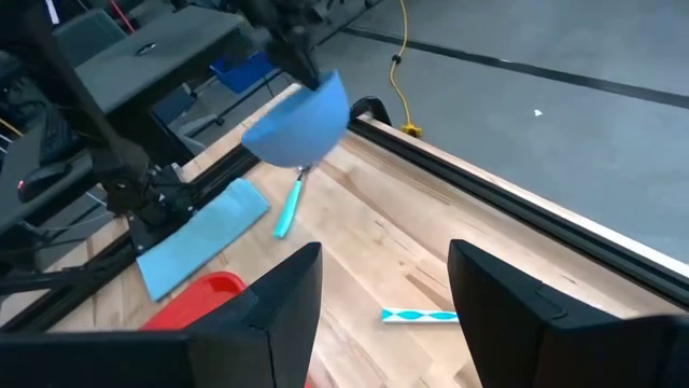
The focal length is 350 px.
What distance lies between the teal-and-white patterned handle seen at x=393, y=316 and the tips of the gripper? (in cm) 30.3 cm
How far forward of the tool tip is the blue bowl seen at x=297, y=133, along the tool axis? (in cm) 29.1 cm
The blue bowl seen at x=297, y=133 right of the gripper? nope
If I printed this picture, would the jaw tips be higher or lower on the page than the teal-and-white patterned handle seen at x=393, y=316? higher
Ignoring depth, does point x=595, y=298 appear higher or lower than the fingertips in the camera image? lower
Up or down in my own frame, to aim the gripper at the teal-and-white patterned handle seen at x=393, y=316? down
